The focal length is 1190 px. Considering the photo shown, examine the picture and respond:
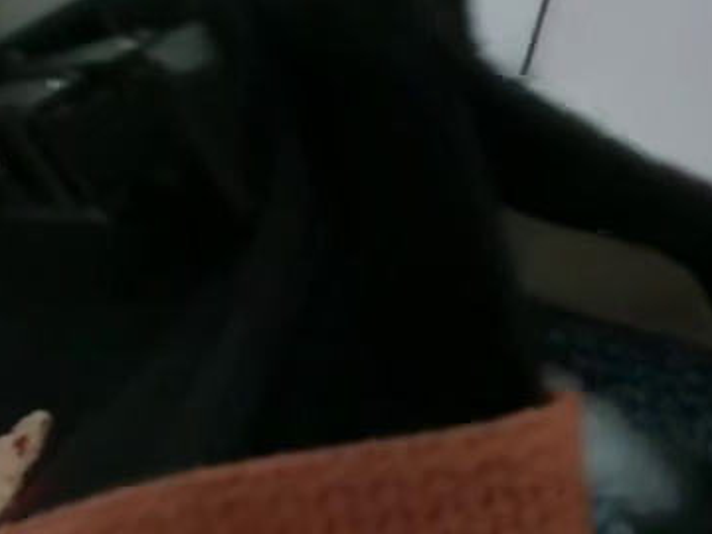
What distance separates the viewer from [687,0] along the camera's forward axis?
0.726 metres

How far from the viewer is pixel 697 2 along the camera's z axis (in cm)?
71.7

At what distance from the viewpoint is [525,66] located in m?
0.913

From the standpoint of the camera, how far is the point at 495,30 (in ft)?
2.924

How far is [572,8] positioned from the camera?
85.0cm

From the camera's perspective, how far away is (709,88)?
0.710m

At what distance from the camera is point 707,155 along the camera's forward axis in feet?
2.343

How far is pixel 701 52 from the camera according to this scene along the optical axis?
71.5 cm
